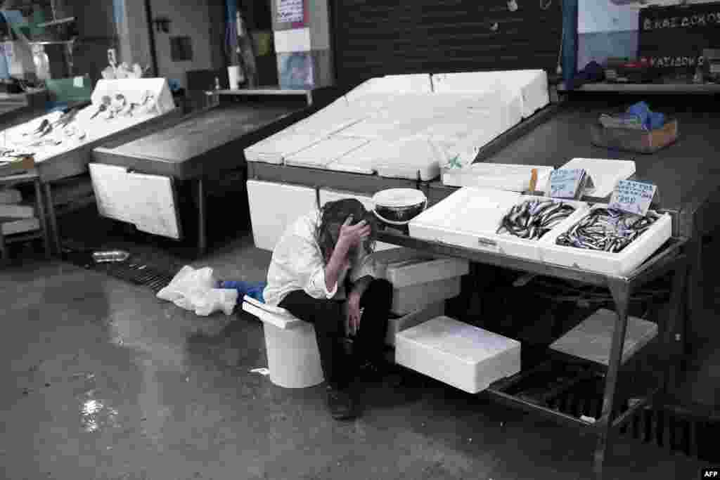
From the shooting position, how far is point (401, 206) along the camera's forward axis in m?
2.83

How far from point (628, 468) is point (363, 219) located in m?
1.32

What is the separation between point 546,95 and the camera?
373cm

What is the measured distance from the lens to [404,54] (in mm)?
4785

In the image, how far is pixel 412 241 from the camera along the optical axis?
2682 mm

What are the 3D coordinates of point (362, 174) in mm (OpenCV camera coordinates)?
(13, -355, 3578)

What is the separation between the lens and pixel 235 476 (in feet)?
7.73

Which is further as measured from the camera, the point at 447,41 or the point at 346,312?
the point at 447,41

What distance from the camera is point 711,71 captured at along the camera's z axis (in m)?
3.12

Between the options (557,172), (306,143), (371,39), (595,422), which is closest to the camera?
(595,422)

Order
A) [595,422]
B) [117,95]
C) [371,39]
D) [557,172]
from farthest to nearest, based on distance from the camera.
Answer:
[117,95], [371,39], [557,172], [595,422]

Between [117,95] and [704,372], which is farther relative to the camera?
[117,95]

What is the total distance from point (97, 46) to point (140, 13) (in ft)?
2.79

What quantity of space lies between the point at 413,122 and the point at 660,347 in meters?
1.90

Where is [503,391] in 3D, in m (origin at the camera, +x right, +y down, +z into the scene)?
(0.53, 0.56, 2.46)

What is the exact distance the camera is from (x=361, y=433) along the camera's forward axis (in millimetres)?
2596

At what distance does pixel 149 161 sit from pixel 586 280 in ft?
11.4

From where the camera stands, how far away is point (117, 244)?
5.54 meters

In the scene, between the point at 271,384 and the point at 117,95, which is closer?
the point at 271,384

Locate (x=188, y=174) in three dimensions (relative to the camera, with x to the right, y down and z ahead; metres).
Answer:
(-1.16, -0.44, 4.46)

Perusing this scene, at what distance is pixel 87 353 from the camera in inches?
136

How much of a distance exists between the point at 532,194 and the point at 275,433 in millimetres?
1424

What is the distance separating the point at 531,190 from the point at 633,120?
0.64 meters
